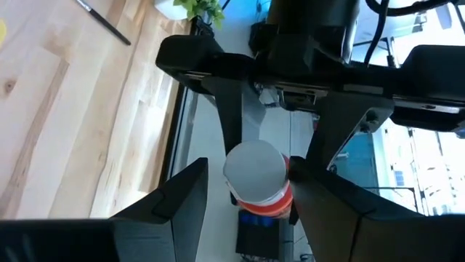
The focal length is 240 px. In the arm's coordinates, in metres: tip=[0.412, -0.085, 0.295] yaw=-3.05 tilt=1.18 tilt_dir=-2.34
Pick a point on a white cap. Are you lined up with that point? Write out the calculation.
White cap: pixel (254, 168)
Going straight down, the gripper lands at: (254, 169)
Error right in the picture ~ -0.006 m
Error up in the picture ~ 0.000 m
Picture right, in the arm's axes = (cos(yaw), sin(yaw)) = (cos(-3.05), sin(-3.05)) = (-0.996, -0.091)
Picture up, in the arm's axes = (-sin(yaw), cos(yaw)) = (0.091, -0.996)
Move = error right * picture right + error up * picture up = -0.006 * (-0.996, -0.091) + 0.000 * (0.091, -0.996) = (0.006, 0.001) m
Goal = tip + move = (0.412, -0.085) + (0.006, 0.001) = (0.418, -0.084) m
Length of the move = sqrt(0.006**2 + 0.001**2) = 0.006 m
Lined up (within 0.02 m)? 0.006 < 0.02, so yes
